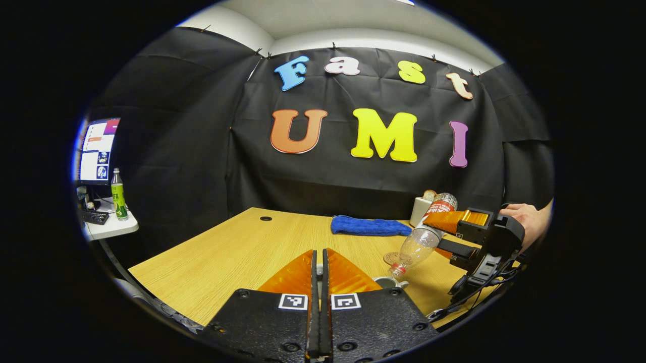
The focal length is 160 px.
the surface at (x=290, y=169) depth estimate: 30.7 in.
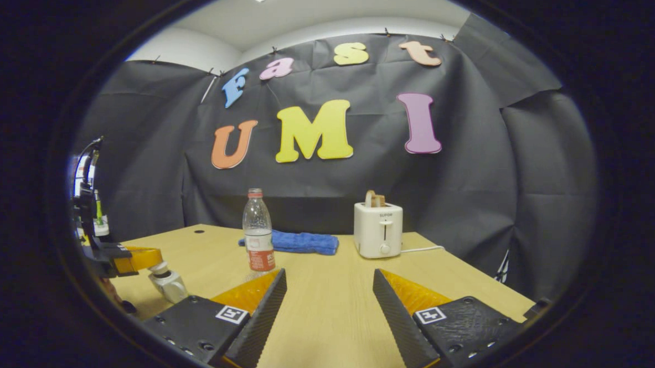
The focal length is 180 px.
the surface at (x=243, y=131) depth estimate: 36.1 in.
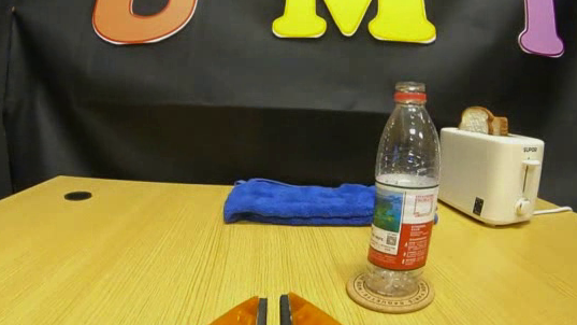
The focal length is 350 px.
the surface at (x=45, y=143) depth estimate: 27.0 in.
